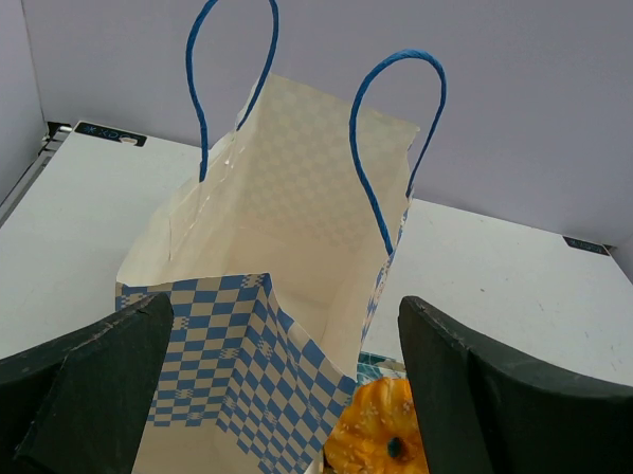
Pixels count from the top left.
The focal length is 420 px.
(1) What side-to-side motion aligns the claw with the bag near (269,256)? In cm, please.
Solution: My estimate is 3.3 centimetres to the left.
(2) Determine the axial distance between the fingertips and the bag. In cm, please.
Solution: Close to 25.6 centimetres.
